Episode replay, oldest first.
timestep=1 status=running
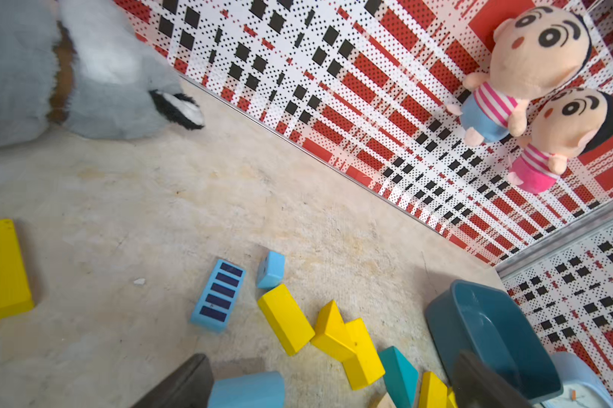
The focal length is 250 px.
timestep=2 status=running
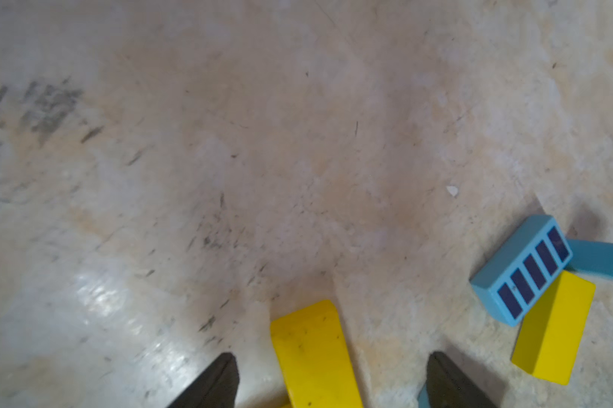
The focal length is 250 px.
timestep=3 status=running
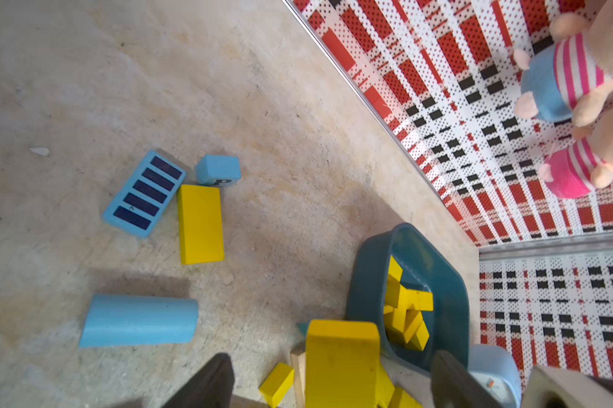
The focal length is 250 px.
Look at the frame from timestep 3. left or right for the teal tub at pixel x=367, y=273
Hmm, right.
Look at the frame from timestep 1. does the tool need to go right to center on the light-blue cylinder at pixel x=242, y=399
nope
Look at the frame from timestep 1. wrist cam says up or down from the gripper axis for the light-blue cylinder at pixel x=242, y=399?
It has to go down to point at the light-blue cylinder at pixel x=242, y=399.
